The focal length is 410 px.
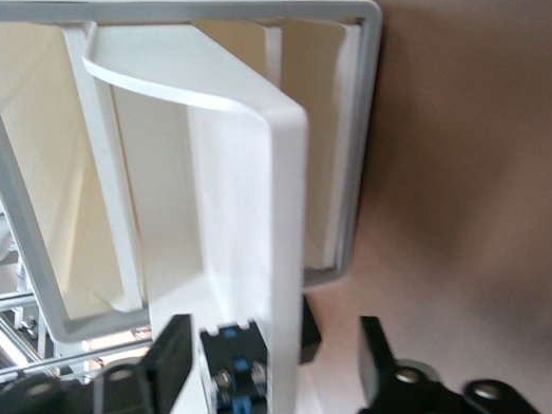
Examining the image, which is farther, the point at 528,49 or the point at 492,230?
the point at 492,230

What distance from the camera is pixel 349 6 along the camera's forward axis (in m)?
0.299

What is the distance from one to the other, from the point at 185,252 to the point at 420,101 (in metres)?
0.276

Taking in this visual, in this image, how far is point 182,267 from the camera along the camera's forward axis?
1.414 ft

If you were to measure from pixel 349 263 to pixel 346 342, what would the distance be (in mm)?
102

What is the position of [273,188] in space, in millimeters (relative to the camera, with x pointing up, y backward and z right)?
(6, -128, -1)

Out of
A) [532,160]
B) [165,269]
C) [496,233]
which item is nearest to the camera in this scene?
[532,160]

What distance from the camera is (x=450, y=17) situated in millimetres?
252

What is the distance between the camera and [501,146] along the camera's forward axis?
0.229 m

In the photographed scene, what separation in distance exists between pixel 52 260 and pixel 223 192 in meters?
0.187

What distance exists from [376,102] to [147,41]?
20.5 cm

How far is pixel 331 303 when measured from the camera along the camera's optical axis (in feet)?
1.638

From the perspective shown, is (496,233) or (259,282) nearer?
(259,282)

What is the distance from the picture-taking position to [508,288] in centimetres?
24.0

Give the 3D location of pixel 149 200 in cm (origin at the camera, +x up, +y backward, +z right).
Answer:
(0.7, -40.4, -12.2)

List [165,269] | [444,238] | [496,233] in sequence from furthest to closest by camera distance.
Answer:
1. [165,269]
2. [444,238]
3. [496,233]

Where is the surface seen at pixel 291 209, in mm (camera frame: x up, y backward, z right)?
(-1, -132, 5)

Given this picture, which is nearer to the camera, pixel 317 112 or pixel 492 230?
pixel 492 230

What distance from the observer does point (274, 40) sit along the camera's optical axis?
30.0cm

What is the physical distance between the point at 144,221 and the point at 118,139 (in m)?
0.117

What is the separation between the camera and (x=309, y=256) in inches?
17.58

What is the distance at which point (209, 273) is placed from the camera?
0.420 m

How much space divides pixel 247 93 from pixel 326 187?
282mm
